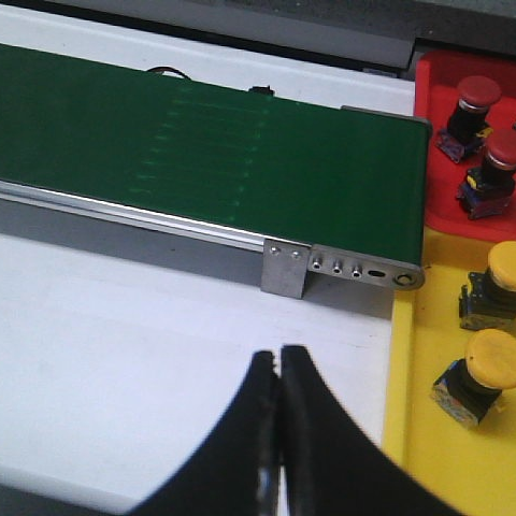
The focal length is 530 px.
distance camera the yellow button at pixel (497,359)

31.8 cm

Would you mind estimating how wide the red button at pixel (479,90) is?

3.4 cm

